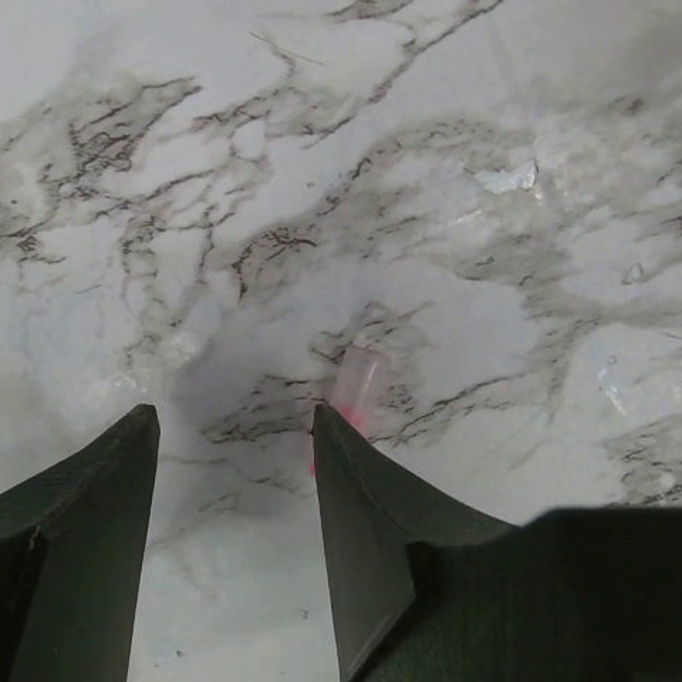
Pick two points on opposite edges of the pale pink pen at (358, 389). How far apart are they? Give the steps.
Physical span ≈ 1.3 cm
Endpoints: (336, 382), (378, 396)
Span in the image = √((378 - 336)² + (396 - 382)²) = 44 px
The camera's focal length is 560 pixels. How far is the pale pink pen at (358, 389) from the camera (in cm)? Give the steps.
Distance = focal length × physical span / span in the image = 560 × 1.3 / 44 = 16.5 cm
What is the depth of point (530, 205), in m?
0.151
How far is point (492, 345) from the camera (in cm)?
15.9
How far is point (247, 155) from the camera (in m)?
0.156
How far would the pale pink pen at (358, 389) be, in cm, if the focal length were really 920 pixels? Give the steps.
Distance = focal length × physical span / span in the image = 920 × 1.3 / 44 = 27.2 cm
